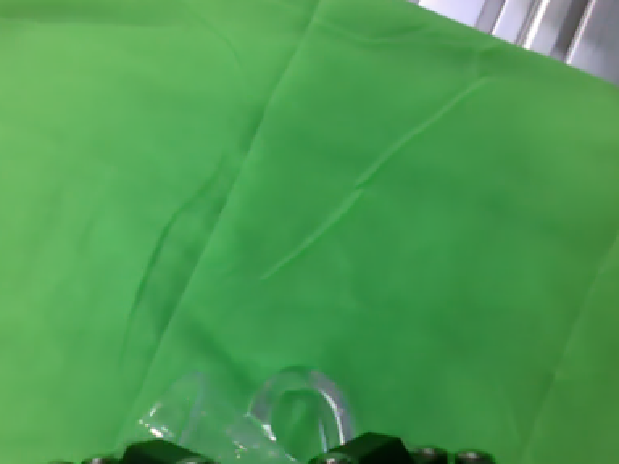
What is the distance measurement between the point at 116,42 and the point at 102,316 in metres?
0.137

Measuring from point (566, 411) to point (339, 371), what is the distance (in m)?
0.109

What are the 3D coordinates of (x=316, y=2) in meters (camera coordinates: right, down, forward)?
(0.003, -0.115, 0.368)

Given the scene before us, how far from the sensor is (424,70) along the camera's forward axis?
14.44 inches

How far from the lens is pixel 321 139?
36.2cm

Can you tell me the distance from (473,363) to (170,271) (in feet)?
0.502

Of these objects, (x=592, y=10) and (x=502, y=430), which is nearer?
(x=502, y=430)

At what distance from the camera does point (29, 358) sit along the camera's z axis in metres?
0.347

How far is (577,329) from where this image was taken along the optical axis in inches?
13.99

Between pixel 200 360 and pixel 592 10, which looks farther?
pixel 592 10

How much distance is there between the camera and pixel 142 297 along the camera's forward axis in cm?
35.2

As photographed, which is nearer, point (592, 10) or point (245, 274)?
point (245, 274)

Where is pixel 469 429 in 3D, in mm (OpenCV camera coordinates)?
(76, 94, 349)

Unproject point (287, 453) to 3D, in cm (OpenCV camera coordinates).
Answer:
(-1.0, 10.6, 34.5)

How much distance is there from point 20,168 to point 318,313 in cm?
16.4

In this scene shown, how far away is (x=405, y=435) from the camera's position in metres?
0.348

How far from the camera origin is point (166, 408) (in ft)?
1.136

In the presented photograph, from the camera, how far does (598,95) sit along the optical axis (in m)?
0.366

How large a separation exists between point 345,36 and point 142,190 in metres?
0.127

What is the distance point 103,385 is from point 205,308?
61 mm

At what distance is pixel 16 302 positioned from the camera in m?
0.350
